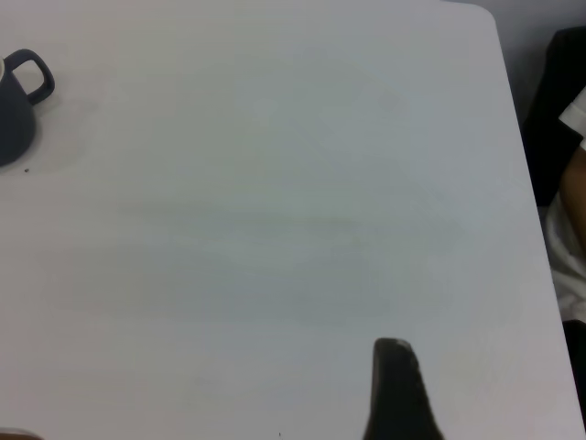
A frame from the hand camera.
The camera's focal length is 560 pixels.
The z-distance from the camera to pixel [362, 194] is 56.0 cm.
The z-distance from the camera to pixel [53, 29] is 65.0 cm.
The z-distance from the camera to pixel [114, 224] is 52.5 cm.
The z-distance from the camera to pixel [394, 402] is 10.0 cm.
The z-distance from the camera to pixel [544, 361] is 48.3 cm.
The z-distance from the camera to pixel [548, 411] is 46.2 cm.
